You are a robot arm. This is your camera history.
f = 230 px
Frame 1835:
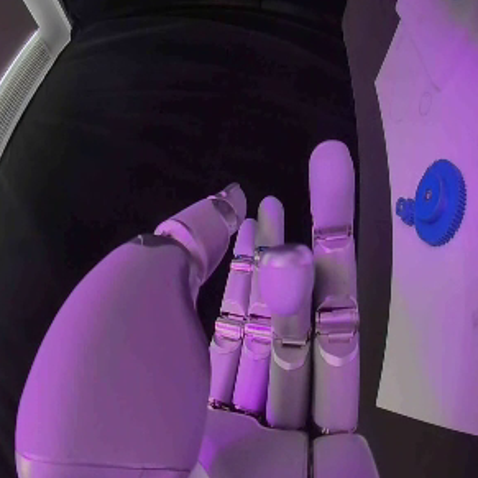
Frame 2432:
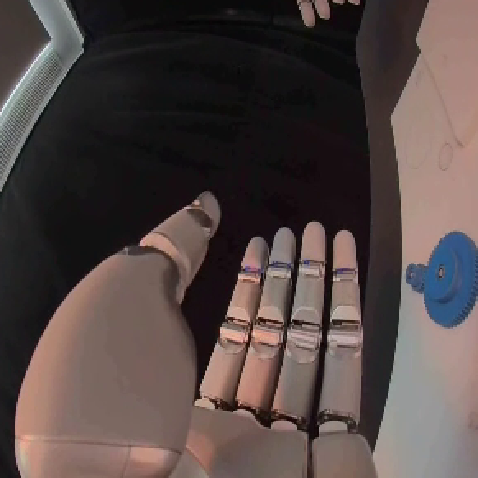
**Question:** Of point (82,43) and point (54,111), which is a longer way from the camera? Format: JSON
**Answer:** {"result": "point (82,43)"}

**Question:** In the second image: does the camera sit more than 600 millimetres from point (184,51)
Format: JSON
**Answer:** {"result": true}

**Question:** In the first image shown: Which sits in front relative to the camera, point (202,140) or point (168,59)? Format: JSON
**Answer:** {"result": "point (202,140)"}

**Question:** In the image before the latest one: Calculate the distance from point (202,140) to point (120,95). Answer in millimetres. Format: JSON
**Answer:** {"result_mm": 453}

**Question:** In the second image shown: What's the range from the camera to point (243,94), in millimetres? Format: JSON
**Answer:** {"result_mm": 850}

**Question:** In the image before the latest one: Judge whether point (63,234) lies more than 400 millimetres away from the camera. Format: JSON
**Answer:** {"result": true}

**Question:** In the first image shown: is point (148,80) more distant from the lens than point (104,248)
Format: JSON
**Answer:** {"result": true}

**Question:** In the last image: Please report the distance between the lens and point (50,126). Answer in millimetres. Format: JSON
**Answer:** {"result_mm": 920}

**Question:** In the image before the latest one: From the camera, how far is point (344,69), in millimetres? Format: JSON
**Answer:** {"result_mm": 875}

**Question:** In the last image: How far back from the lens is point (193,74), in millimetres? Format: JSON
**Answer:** {"result_mm": 908}

